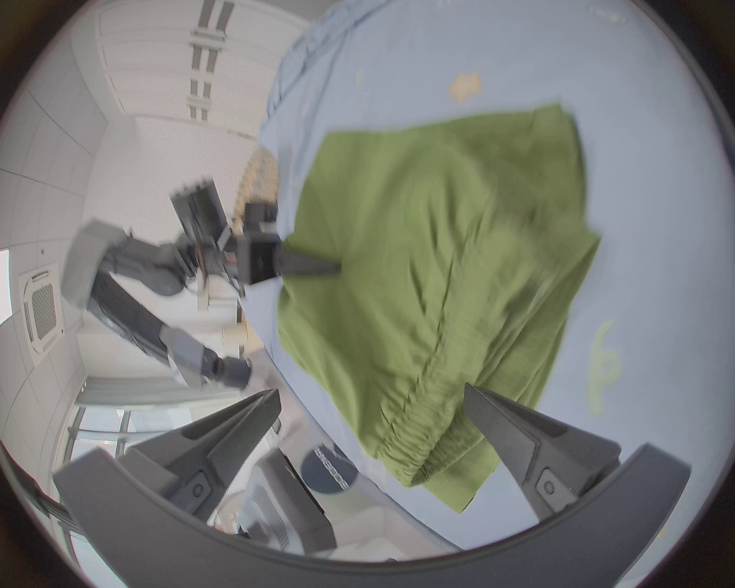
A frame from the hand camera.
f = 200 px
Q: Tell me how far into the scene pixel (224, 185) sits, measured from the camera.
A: Its depth is about 206.1 cm.
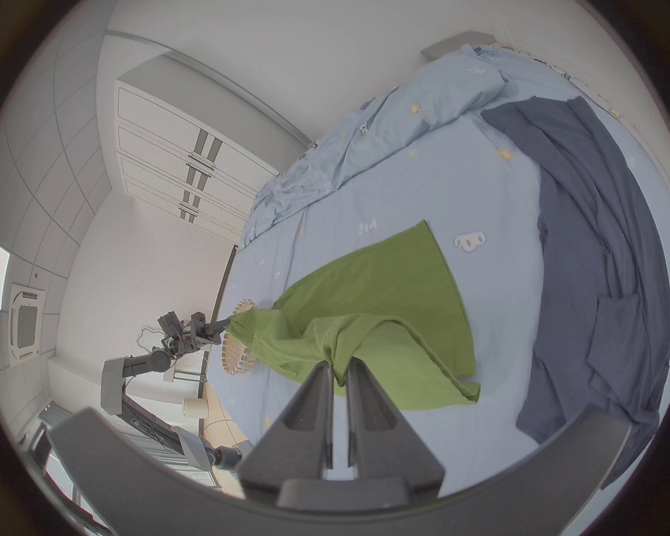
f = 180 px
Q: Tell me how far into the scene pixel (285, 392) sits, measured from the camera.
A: Its depth is about 40.7 cm.
